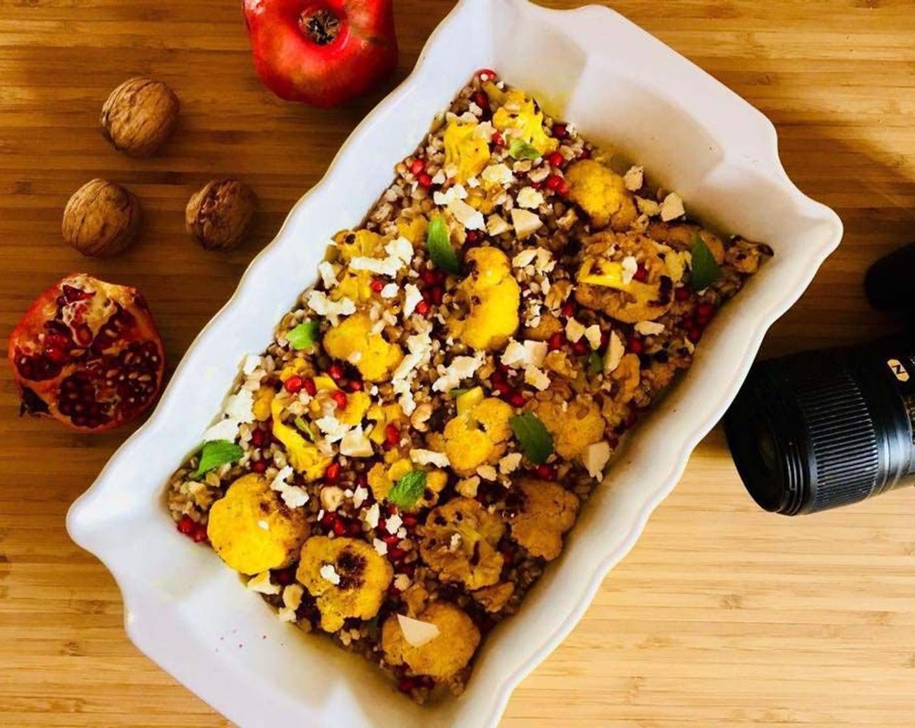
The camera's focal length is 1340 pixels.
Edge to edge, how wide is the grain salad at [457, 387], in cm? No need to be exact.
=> Maybe 16 centimeters.
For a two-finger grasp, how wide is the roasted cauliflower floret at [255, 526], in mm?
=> Just about 45 millimeters.
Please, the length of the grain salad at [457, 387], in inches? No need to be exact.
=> I make the grain salad at [457, 387] about 11 inches.
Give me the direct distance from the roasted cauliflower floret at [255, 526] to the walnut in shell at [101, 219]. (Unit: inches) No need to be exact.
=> The distance is about 7 inches.
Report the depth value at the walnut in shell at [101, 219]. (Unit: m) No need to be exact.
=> Looks like 0.66 meters.
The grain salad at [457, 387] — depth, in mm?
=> Roughly 642 millimeters from the viewpoint.
